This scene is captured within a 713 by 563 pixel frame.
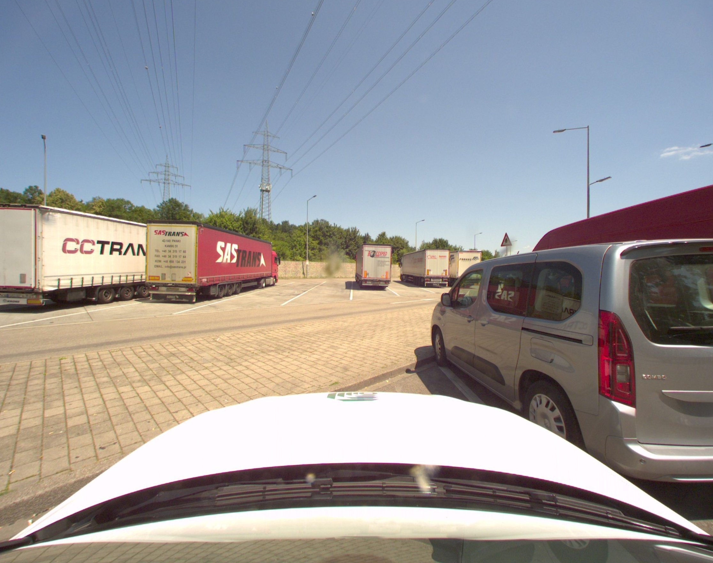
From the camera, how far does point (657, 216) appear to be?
166 inches

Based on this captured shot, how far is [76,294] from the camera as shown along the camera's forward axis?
12777 mm

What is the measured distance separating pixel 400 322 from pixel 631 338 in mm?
6973

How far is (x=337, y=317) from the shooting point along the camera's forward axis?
10782 mm

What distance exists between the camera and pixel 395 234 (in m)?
73.6

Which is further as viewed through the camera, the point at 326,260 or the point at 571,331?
the point at 326,260

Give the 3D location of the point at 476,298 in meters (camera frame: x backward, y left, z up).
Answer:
(-3.88, -1.48, -0.21)

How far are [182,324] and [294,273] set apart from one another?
125ft

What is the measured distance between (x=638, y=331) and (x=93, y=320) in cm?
1363

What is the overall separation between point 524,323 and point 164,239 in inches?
643

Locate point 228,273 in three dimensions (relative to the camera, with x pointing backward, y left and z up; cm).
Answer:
(-1866, 784, 52)

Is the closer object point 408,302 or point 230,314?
point 230,314

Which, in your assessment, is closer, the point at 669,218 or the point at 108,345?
the point at 669,218

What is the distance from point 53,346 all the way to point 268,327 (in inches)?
177

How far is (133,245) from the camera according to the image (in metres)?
15.8

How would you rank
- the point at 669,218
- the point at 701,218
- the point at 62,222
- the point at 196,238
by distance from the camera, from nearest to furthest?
1. the point at 701,218
2. the point at 669,218
3. the point at 62,222
4. the point at 196,238

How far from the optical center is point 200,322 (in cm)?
991

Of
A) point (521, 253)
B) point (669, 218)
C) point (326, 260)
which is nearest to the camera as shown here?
point (521, 253)

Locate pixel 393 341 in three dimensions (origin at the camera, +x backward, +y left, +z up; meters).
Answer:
(-6.65, -0.78, -1.25)

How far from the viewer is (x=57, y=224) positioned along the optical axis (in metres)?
11.7

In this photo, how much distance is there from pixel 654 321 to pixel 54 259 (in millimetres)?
16686

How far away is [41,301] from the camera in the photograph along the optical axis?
1132 cm

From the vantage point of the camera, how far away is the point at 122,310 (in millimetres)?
12610
